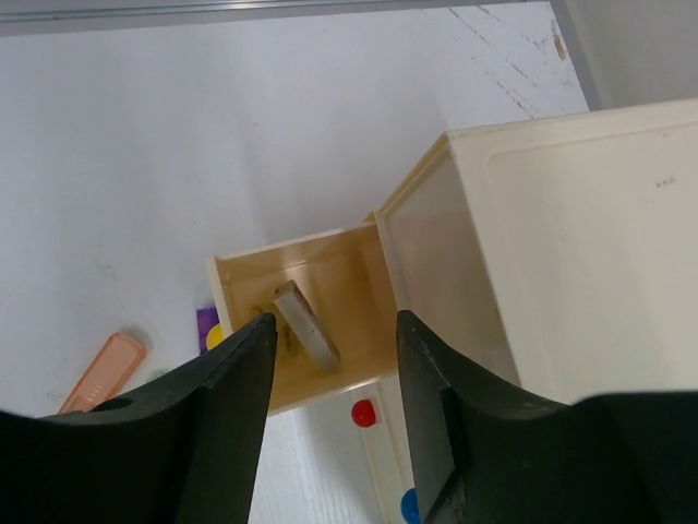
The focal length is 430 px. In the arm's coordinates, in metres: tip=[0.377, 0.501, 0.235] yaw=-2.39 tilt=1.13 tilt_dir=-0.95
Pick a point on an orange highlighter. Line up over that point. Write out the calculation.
Orange highlighter: at (122, 354)
Where the gripper would land: (279, 349)
Gap right in the picture ≈ -0.111 m
Gap up in the picture ≈ -0.004 m
Picture right, in the arm's axes = (cos(yaw), sin(yaw)) = (cos(-2.39), sin(-2.39)) = (-0.731, -0.683)
Picture up, in the arm's axes = (-sin(yaw), cos(yaw)) = (0.683, -0.731)
Move = gap right × picture right + gap up × picture up = -0.111 × (-0.731, -0.683) + (-0.004) × (0.683, -0.731) = (0.078, 0.079) m
Goal = tip + move = (0.377, 0.501) + (0.078, 0.079) = (0.455, 0.580) m
Length of the move = √(0.078² + 0.079²) = 0.111 m
Lined up before the move (within 0.02 m)? 0.111 ≥ 0.02, so no
